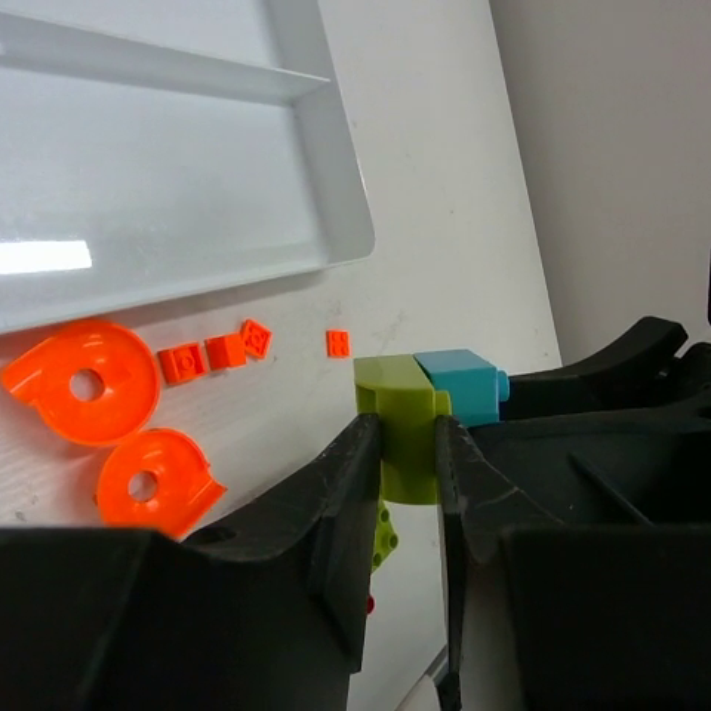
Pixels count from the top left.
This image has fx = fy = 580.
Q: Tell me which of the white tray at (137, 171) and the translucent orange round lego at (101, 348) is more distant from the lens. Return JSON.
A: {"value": "white tray"}
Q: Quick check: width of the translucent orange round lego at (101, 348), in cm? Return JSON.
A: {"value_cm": 4.6}
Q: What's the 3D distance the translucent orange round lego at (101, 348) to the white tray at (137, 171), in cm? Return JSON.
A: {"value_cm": 8.7}
